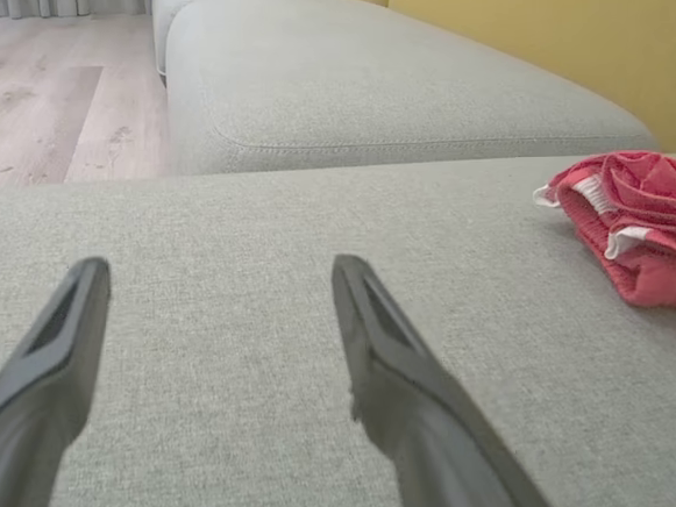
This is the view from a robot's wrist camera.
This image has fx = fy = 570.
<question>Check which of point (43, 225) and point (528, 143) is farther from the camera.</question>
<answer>point (528, 143)</answer>
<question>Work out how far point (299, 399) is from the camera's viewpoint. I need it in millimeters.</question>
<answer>223 millimetres</answer>
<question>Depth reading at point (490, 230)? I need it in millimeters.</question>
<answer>356 millimetres</answer>
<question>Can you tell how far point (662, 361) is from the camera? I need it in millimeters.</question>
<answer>269 millimetres</answer>
